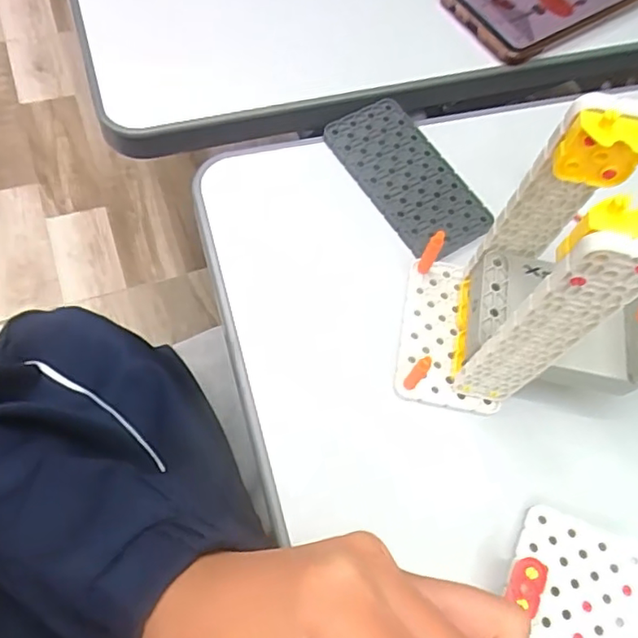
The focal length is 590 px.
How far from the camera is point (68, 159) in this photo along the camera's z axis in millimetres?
1033

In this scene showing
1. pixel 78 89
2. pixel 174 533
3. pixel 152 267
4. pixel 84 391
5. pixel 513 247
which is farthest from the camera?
pixel 78 89

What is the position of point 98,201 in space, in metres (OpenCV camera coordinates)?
(-0.400, -0.213, 1.061)

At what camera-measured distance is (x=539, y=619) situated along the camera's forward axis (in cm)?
23.6

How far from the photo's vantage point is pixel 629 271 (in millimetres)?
168

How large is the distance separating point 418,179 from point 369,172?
2.7 cm

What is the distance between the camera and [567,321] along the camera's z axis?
199mm

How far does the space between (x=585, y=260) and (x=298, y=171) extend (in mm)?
198

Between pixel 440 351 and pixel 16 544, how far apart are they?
19.5 centimetres

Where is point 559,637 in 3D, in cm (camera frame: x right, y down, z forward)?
(9.5, 12.6, 23.2)

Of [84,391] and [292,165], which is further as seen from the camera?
[84,391]

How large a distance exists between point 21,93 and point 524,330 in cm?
117.5

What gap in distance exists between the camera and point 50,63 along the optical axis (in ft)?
3.627

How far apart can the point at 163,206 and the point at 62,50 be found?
1.251 feet

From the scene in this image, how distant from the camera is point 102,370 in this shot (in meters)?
0.389

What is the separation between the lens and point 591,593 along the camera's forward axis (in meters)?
0.238

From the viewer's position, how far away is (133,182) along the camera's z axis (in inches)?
41.05

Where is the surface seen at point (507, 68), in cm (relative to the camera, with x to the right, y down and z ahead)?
(11.9, -15.7, 36.9)

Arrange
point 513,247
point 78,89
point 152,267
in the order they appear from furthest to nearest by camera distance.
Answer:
point 78,89, point 152,267, point 513,247

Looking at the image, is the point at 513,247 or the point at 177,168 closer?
the point at 513,247

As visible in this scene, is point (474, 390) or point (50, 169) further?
point (50, 169)

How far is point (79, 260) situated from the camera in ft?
3.199

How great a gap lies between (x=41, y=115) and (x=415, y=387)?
1.059m
